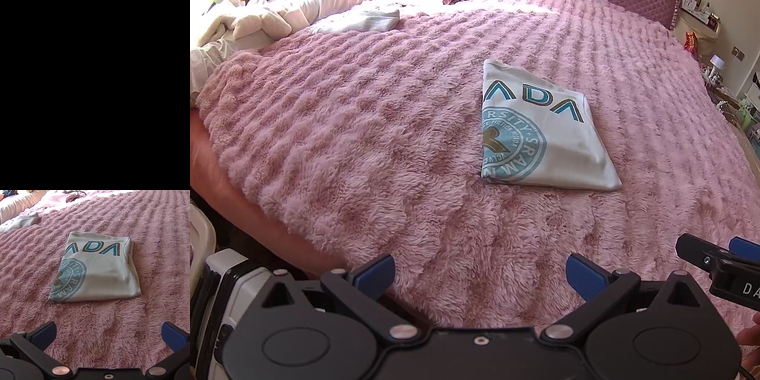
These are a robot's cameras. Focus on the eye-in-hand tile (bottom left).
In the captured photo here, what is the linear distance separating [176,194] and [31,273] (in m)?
1.35

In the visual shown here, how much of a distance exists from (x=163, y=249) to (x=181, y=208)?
55.4 cm

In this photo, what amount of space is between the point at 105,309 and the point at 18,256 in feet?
1.52

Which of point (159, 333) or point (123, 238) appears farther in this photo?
point (123, 238)

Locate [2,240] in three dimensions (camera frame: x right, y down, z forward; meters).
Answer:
(-0.540, -0.253, 0.814)

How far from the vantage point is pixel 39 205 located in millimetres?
1312

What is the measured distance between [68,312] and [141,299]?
179 millimetres

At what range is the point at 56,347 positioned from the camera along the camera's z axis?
0.32 metres

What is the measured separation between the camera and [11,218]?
48.45 inches

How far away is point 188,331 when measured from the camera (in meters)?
0.29

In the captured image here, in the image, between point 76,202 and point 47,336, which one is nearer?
point 47,336

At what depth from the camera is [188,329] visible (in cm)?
29.7

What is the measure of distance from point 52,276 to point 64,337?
0.23m

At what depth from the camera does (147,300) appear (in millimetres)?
375

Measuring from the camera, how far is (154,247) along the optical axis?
1.762ft

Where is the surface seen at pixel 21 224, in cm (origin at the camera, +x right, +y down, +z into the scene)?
(-48.3, -39.0, 93.6)

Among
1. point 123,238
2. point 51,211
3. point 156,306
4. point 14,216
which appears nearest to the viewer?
point 156,306

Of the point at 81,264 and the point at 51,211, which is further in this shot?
the point at 51,211

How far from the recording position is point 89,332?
13.34 inches

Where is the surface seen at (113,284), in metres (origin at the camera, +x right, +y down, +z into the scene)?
(0.048, -0.002, 0.407)

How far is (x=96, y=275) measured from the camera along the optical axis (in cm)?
42.8

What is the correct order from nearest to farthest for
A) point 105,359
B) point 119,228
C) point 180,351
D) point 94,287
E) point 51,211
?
point 180,351 → point 105,359 → point 94,287 → point 119,228 → point 51,211

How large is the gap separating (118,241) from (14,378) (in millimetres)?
543
